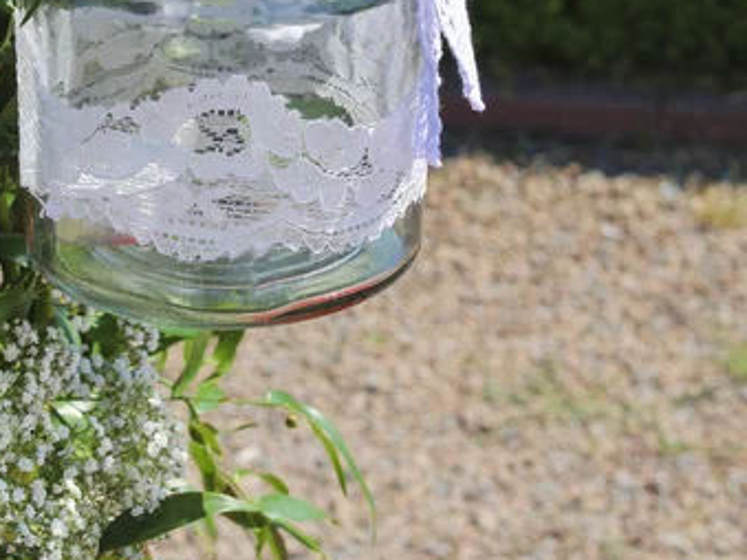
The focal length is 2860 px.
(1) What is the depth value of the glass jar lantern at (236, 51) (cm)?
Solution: Estimated at 70.7 cm.
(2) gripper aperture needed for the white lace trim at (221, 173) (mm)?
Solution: 44 mm wide.
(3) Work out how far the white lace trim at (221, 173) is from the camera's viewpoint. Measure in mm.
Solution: Close to 694 mm.
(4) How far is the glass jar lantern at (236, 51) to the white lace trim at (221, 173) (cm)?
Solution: The distance is about 3.2 cm.
